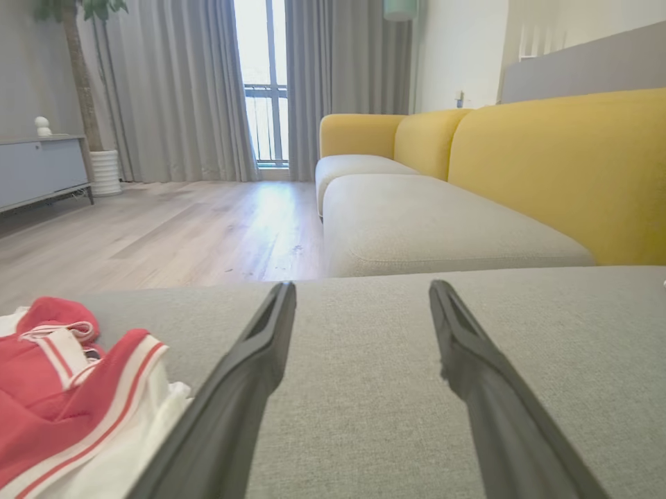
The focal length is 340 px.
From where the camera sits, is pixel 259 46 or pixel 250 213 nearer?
pixel 250 213

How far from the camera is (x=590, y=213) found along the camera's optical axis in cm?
75.0

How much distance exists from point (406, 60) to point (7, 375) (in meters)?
3.907

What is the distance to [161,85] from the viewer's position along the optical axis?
3.444m

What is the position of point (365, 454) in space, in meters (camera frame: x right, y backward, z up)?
(0.021, -0.206, -0.130)

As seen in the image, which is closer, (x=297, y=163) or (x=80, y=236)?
(x=80, y=236)

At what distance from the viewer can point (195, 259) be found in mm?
1615

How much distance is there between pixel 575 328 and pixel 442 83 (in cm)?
267.4

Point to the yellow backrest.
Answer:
[611, 166]

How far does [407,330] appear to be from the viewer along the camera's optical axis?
0.325 metres

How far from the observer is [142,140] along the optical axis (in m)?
3.572

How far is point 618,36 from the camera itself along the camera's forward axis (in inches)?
39.54

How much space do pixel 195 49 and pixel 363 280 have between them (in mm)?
3741

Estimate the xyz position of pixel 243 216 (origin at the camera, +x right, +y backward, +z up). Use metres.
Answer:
(-0.594, -2.347, 0.220)

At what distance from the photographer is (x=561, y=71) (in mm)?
1276

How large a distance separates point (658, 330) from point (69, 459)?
19.85 inches

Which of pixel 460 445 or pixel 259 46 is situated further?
pixel 259 46

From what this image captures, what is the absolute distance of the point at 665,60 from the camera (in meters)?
0.844
